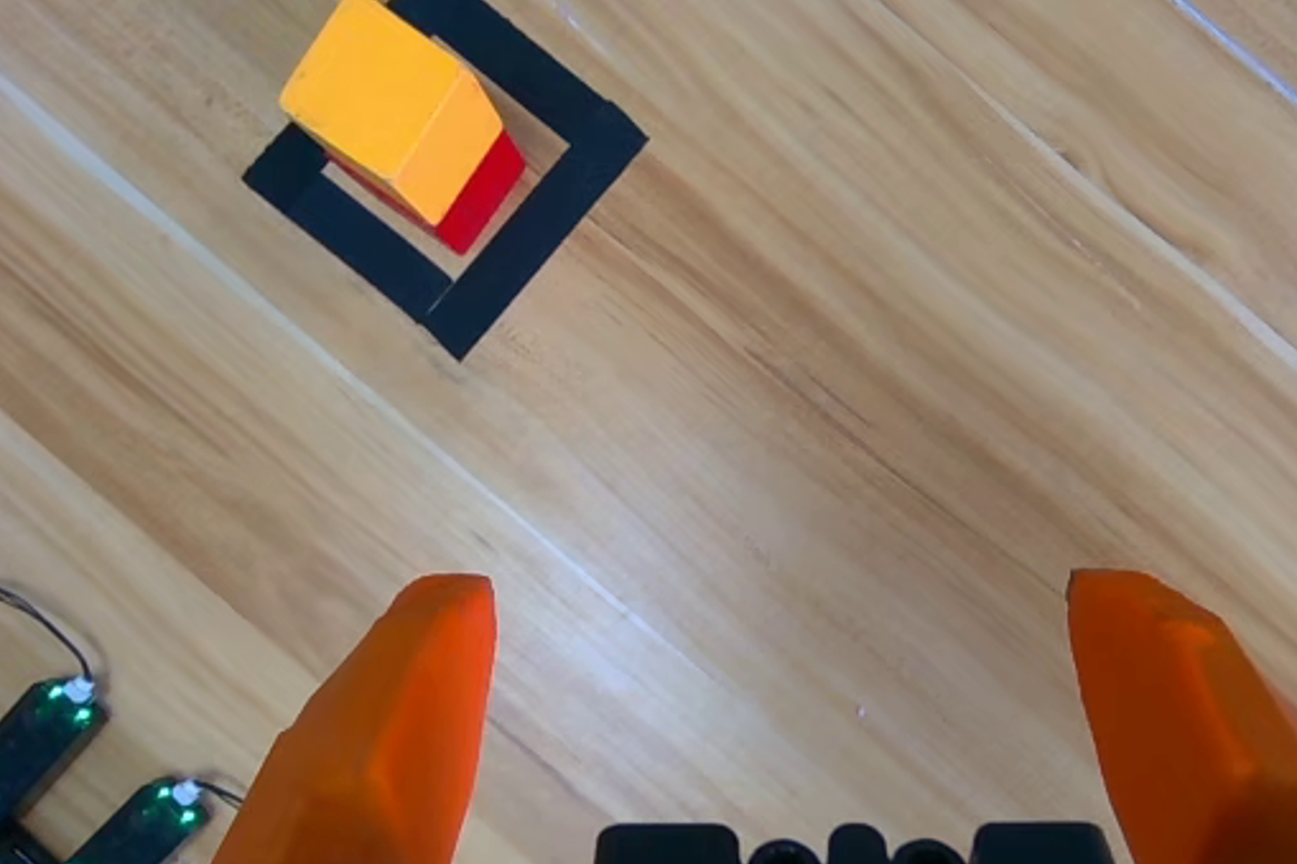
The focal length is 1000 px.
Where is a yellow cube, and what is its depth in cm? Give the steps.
Pixel: (396, 108)
Opposite edges: (351, 166), (437, 46)
Span in pixels = √((437 - 351)² + (166 - 46)²) = 148 px
Actual span ≈ 4.0 cm
Depth = focal length · actual span / span in pixels = 1000 · 4.0 / 148 = 27.0 cm
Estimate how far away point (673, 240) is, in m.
0.349
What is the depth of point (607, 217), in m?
0.349
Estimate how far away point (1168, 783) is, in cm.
11.7
